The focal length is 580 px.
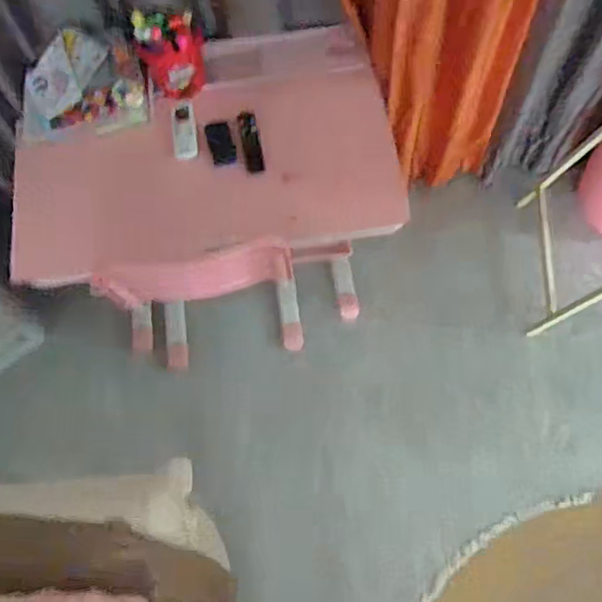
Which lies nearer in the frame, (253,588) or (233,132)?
(233,132)

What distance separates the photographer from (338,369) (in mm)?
1609

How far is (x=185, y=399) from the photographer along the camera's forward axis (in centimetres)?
157.0

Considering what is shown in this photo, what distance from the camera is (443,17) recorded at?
129.6 cm

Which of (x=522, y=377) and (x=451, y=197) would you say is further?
(x=451, y=197)

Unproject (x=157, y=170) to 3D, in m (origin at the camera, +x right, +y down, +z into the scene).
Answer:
(-0.301, -0.274, 1.219)

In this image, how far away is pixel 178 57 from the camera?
121.7 cm

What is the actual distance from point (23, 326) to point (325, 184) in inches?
38.13

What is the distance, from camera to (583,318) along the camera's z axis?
68.00 inches

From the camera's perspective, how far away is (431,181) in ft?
5.914

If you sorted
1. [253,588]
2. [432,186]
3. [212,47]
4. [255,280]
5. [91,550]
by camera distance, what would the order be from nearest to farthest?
[91,550], [255,280], [212,47], [253,588], [432,186]

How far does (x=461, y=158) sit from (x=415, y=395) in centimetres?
73.6

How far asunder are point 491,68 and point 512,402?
87.2cm

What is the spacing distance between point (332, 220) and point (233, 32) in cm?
51.3

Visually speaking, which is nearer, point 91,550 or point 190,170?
point 91,550

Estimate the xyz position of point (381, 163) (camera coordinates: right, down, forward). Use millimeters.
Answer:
(170, -288, 1211)

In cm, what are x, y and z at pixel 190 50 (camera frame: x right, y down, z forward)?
(-22.9, -51.8, 120.8)

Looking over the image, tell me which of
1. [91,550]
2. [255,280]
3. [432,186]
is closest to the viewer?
[91,550]

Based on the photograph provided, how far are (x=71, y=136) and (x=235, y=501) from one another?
98.6 cm

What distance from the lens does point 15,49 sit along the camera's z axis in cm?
124.8

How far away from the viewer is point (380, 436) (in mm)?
1550

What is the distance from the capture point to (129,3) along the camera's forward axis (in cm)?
122.3

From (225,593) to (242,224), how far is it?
72.1cm
